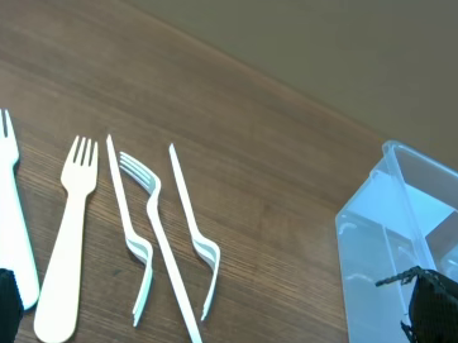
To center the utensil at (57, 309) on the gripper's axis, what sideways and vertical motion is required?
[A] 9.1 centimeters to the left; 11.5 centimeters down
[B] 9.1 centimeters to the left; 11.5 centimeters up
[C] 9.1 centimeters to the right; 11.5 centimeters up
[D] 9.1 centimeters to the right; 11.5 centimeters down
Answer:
A
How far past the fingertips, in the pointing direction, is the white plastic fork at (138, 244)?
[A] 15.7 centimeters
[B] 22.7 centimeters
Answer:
A
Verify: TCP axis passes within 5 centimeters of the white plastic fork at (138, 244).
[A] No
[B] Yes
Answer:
A
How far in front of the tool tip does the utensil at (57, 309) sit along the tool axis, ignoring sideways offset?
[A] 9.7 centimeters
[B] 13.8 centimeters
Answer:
A
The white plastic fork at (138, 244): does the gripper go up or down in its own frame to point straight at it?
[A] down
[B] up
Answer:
A
